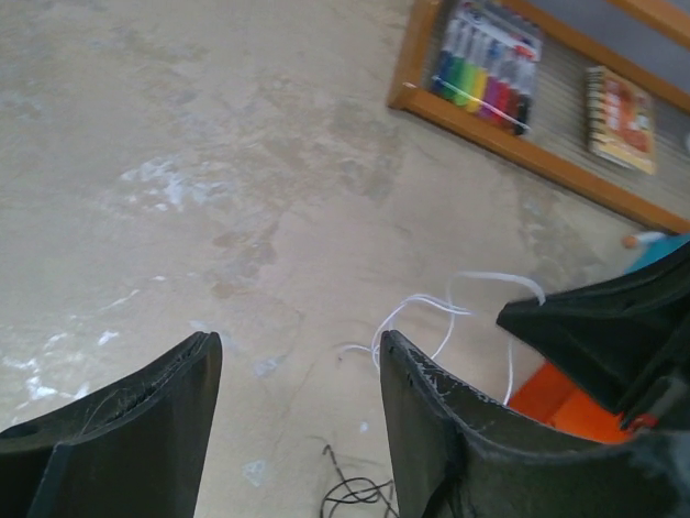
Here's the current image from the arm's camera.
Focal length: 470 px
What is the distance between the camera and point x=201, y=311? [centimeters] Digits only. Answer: 33.0
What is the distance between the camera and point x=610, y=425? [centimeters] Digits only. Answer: 40.4
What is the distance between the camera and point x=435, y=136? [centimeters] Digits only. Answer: 44.3
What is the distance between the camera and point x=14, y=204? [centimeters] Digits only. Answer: 30.3
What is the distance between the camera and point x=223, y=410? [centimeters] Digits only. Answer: 31.9
